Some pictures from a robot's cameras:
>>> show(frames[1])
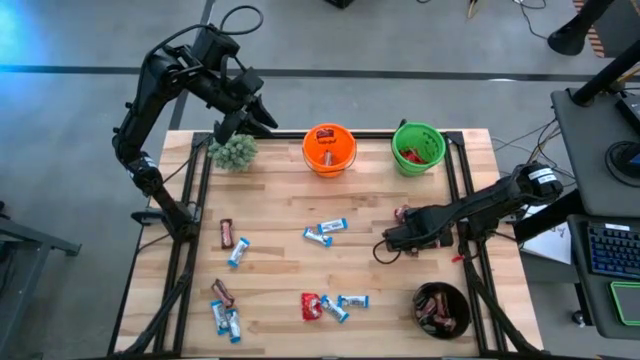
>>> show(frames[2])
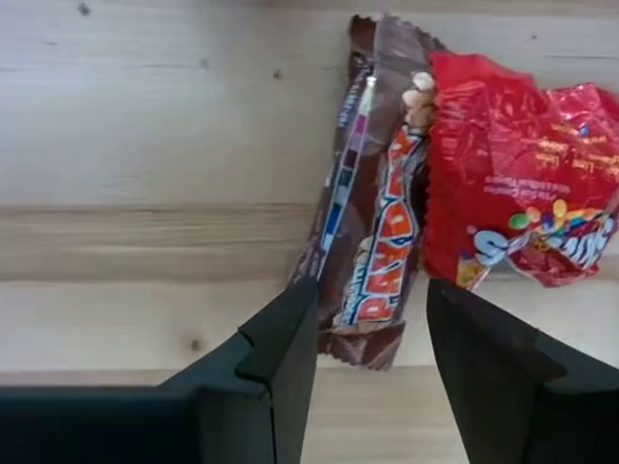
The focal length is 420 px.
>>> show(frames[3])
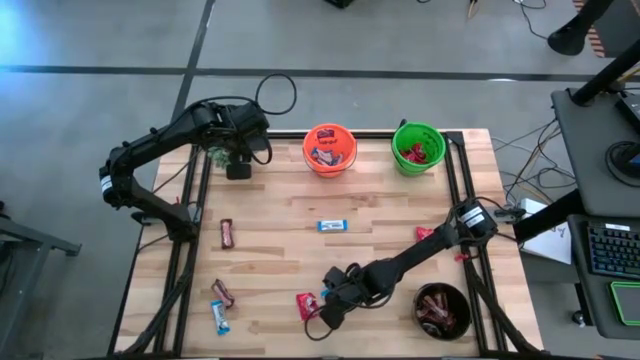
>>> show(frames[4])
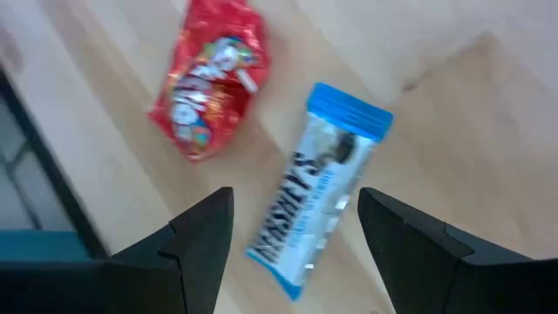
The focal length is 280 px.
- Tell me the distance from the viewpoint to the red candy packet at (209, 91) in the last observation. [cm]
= 12.5
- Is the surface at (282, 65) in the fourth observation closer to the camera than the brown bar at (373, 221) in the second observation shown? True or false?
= False
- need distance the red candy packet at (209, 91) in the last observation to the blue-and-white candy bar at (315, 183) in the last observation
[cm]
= 6.1
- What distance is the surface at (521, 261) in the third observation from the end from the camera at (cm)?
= 11.9
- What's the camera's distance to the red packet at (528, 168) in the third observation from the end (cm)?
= 10.0
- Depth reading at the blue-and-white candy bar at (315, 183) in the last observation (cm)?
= 11.6
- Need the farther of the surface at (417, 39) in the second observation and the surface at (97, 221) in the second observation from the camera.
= surface at (97, 221) in the second observation
